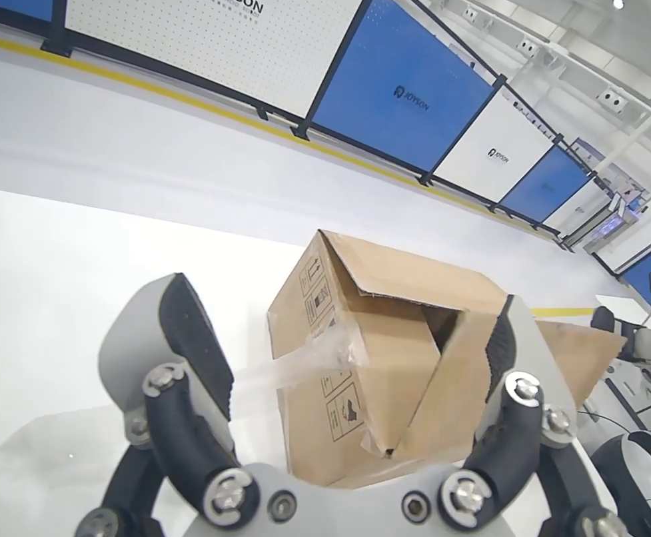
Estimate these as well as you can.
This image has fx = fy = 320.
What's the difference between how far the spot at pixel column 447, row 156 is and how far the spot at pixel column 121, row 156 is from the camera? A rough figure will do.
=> Around 1.7 m
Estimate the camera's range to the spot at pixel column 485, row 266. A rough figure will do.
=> Around 2.7 m
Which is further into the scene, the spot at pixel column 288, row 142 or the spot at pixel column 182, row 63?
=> The spot at pixel column 288, row 142
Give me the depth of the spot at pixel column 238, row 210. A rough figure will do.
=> Around 1.6 m
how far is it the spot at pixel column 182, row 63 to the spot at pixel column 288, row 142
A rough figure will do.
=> Around 0.8 m
